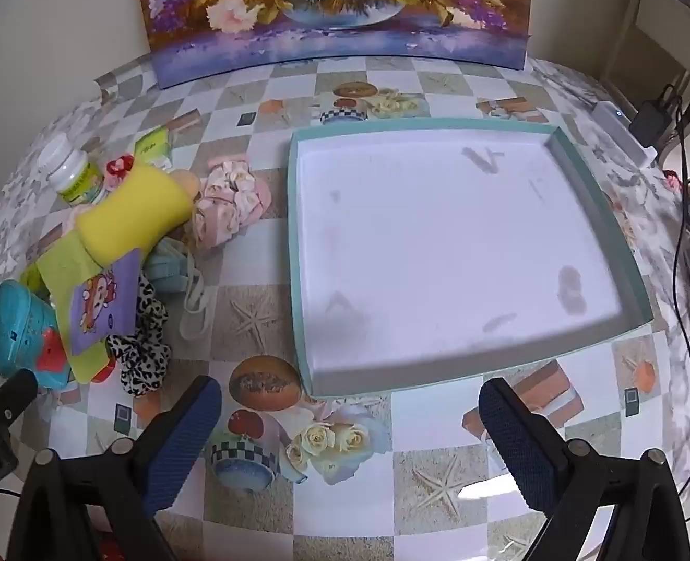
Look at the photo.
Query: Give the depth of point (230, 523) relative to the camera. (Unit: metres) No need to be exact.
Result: 0.17 metres.
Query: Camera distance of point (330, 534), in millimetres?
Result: 164 millimetres.
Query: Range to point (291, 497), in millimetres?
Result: 178 millimetres.
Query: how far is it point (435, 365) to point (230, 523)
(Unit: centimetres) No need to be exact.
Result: 19 centimetres.
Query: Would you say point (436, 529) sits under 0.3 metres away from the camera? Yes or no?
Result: Yes.
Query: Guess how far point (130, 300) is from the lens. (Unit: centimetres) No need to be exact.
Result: 18 centimetres.
